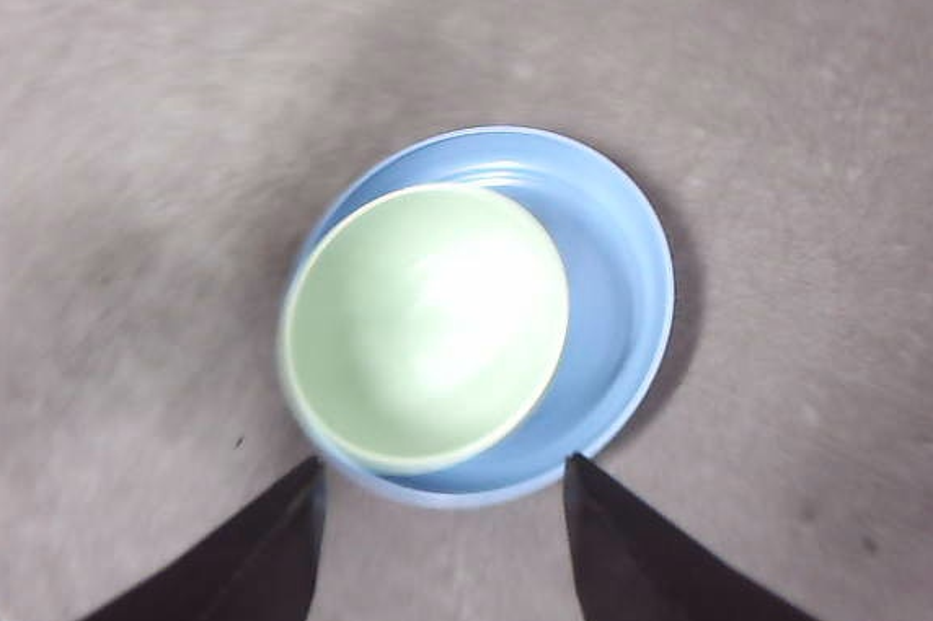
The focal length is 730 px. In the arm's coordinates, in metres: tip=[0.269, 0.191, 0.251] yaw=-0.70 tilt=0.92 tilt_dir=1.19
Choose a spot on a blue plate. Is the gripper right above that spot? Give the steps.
Blue plate: at (607, 232)
Where the gripper would land: (638, 610)
Gap right in the picture ≈ 0.007 m (as if seen from straight overhead; perspective puts the point's pixel left of the landing spot)
Gap up in the picture ≈ 0.175 m
Picture right, in the arm's axes = (cos(yaw), sin(yaw)) = (cos(-0.70), sin(-0.70)) = (0.765, -0.644)
Picture up, in the arm's axes = (-sin(yaw), cos(yaw)) = (0.644, 0.765)
Move = gap right × picture right + gap up × picture up = 0.007 × (0.765, -0.644) + 0.175 × (0.644, 0.765) = (0.118, 0.129) m
Goal = tip + move = (0.269, 0.191) + (0.118, 0.129) = (0.387, 0.320) m
Distance to move = √(0.118² + 0.129²) = 0.175 m
Lined up (within 0.02 m)? 0.175 ≥ 0.02, so no
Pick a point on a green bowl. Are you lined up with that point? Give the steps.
Green bowl: at (424, 313)
Where the gripper would land: (638, 610)
Gap right in the picture ≈ -0.090 m
Gap up in the picture ≈ 0.143 m
Picture right, in the arm's axes = (cos(yaw), sin(yaw)) = (cos(-0.70), sin(-0.70)) = (0.765, -0.644)
Picture up, in the arm's axes = (-sin(yaw), cos(yaw)) = (0.644, 0.765)
Move = gap right × picture right + gap up × picture up = -0.090 × (0.765, -0.644) + 0.143 × (0.644, 0.765) = (0.023, 0.167) m
Goal = tip + move = (0.269, 0.191) + (0.023, 0.167) = (0.292, 0.358) m
Distance to move = √(0.023² + 0.167²) = 0.169 m
Lined up (within 0.02 m)? 0.169 ≥ 0.02, so no
